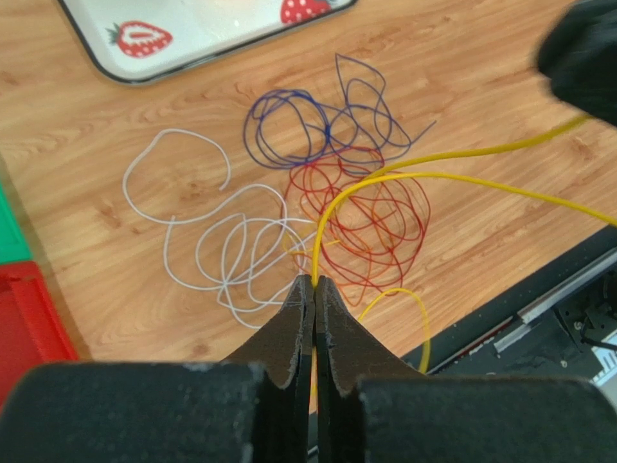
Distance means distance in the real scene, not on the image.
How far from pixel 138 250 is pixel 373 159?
29.5 cm

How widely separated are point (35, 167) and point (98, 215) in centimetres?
8.0

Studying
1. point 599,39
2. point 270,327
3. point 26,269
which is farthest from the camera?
point 26,269

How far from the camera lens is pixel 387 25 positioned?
22.40 inches

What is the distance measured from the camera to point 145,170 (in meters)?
0.46

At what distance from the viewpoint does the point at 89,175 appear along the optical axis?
44.5 centimetres

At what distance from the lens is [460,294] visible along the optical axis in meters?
0.51

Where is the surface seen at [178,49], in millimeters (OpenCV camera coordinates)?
(-152, -213, 491)

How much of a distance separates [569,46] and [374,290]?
43.2cm

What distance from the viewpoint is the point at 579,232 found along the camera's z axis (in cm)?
57.3

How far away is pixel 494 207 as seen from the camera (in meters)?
0.55

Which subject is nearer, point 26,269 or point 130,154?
point 26,269

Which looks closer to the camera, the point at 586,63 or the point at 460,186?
the point at 586,63

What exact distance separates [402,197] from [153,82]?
0.32 meters

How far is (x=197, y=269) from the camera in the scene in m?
0.45

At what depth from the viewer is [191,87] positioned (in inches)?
19.25

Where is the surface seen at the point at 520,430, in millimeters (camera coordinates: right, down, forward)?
(15, 14, 30)

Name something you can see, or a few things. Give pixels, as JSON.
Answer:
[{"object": "yellow cable", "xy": [499, 188]}]
